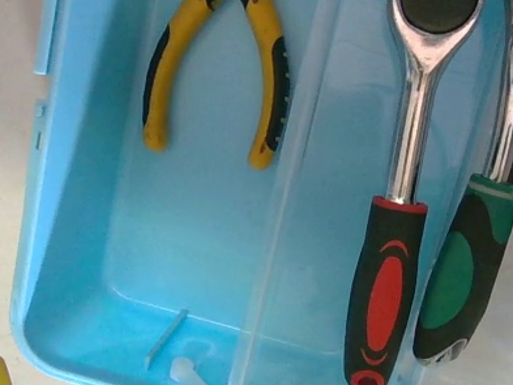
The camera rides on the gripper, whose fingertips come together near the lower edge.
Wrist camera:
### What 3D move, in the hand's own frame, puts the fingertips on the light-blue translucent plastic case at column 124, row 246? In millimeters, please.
It's 73 millimeters to the left, 70 millimeters down and 160 millimeters forward in the gripper's frame.

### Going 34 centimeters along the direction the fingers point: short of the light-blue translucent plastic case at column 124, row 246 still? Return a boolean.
false

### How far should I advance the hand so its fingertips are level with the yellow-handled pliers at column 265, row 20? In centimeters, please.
17.5 centimeters in the pointing direction.

